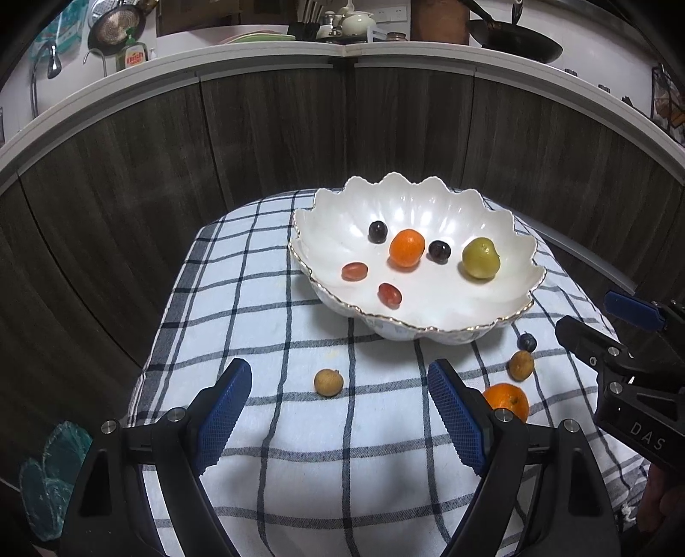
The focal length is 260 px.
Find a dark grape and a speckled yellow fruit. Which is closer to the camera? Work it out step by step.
Dark grape: pixel (376, 229), depth ≈ 33.3 cm
Speckled yellow fruit: pixel (326, 379), depth ≈ 19.7 cm
Comparison: 19.7 < 33.3
Answer: speckled yellow fruit
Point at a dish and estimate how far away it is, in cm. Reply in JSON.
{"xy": [445, 306], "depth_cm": 26.1}
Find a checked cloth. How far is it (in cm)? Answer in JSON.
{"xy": [362, 472], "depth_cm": 15.6}
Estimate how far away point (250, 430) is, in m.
0.179
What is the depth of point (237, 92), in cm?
41.6
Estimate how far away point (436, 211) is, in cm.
35.5
